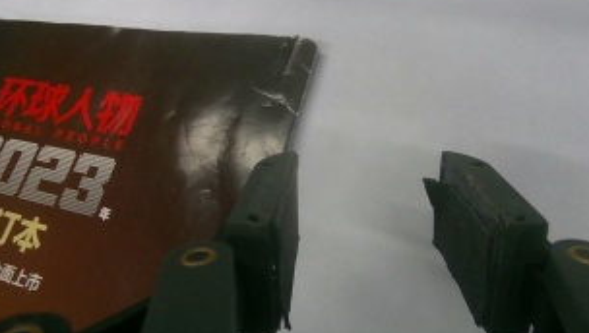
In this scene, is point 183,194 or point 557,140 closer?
point 557,140

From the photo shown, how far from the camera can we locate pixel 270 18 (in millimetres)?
171

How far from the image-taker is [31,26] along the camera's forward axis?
0.21m

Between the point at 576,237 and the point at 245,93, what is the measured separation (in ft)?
0.38

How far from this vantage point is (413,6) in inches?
5.97

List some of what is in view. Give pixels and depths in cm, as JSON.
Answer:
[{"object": "book", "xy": [66, 165], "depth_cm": 17.0}]

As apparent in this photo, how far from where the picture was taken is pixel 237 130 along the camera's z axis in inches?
6.03

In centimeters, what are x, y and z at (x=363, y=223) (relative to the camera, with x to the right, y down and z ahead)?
(2.2, 1.8, 13.1)

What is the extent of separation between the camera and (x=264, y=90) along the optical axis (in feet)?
0.51

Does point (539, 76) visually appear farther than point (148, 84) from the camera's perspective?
No

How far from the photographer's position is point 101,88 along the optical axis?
17.9cm

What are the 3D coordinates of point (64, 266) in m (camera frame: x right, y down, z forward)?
(-0.079, 0.035, 0.154)

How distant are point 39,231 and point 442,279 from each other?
5.64 inches

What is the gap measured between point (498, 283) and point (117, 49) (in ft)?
0.57

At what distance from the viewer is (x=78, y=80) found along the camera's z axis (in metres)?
0.18

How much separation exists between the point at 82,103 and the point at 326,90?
10.2cm

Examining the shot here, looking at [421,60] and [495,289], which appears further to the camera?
[421,60]

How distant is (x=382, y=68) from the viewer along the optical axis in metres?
0.15
